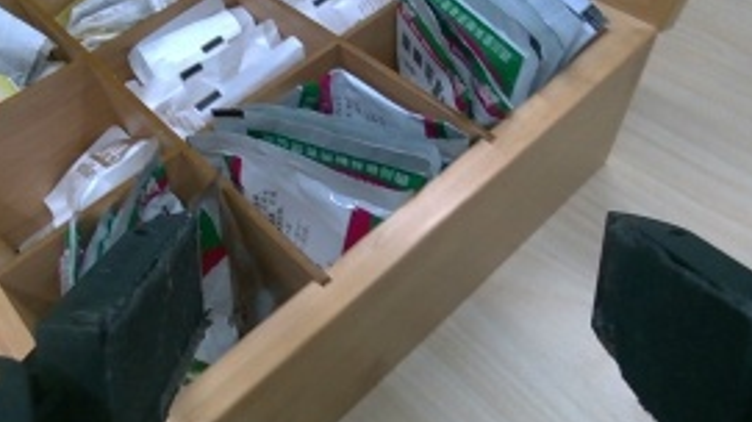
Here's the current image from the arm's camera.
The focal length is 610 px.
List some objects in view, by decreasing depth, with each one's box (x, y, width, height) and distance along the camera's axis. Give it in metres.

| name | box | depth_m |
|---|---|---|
| white tea bag packet | [128, 8, 127, 84] | 0.243 |
| white tea bag packet | [44, 125, 114, 103] | 0.221 |
| green tea bag packet | [283, 69, 186, 95] | 0.215 |
| green tea bag packet | [189, 133, 222, 134] | 0.191 |
| green tea bag packet | [214, 106, 227, 86] | 0.187 |
| green tea bag packet | [189, 186, 52, 192] | 0.187 |

